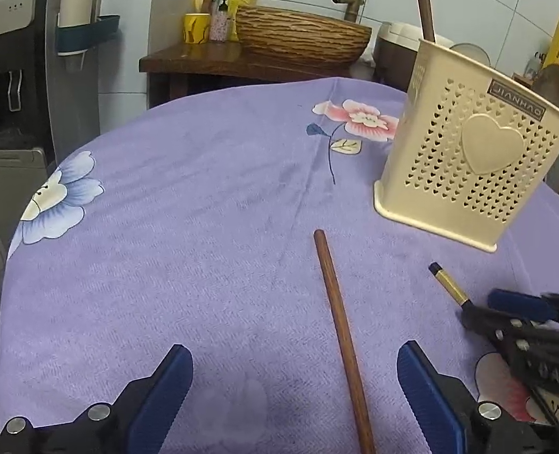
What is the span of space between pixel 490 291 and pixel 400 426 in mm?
153

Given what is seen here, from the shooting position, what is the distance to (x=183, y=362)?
0.10m

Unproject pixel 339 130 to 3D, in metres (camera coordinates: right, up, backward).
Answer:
(0.076, 0.126, -0.403)

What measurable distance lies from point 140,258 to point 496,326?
0.23 meters

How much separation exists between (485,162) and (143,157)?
300mm

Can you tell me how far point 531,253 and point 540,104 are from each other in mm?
187

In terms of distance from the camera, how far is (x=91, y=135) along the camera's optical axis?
82.7cm

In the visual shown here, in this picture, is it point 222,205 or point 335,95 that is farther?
point 335,95

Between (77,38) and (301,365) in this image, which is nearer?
(301,365)

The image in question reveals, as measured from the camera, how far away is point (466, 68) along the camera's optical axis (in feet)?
0.59

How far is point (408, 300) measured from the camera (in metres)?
0.20

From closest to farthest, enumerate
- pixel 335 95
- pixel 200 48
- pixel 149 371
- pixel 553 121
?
pixel 149 371, pixel 553 121, pixel 335 95, pixel 200 48

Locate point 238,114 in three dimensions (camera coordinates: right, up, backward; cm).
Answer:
(-5.3, 14.2, -39.0)

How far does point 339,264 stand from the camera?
22.0 cm

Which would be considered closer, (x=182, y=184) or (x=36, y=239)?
(x=36, y=239)

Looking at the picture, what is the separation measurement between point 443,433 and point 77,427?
9.5cm

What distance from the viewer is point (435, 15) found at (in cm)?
92.5

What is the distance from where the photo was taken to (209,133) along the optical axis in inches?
13.28

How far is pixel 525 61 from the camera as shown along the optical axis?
948 millimetres

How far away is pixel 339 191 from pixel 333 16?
1012 mm

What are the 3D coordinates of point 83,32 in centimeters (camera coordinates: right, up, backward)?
(-43.0, 43.9, -51.9)

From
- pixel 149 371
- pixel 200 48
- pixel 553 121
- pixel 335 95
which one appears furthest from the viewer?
pixel 200 48

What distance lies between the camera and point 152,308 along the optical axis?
0.557ft
